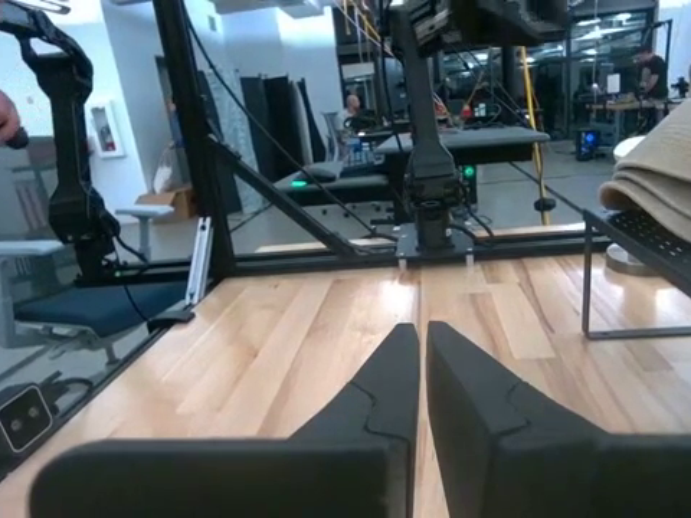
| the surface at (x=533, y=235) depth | 78 centimeters |
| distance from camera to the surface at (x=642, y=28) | 383 centimeters |
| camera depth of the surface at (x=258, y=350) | 55 centimeters |
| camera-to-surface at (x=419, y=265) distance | 76 centimeters |
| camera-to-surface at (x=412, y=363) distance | 8 centimeters |
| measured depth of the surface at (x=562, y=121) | 410 centimeters |
